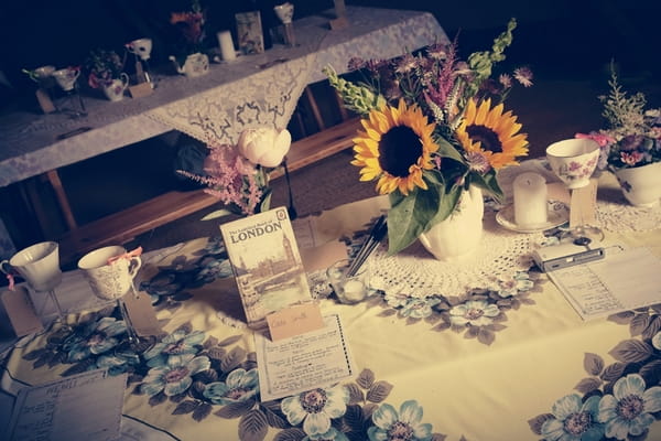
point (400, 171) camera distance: 1.42m.
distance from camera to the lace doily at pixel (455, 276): 1.51m.
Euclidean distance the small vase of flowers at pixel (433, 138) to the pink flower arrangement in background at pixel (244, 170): 0.29m.
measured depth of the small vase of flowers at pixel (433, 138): 1.41m.
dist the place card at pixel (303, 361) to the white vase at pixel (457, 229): 0.33m.
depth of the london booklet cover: 1.48m.
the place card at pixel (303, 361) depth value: 1.40m.
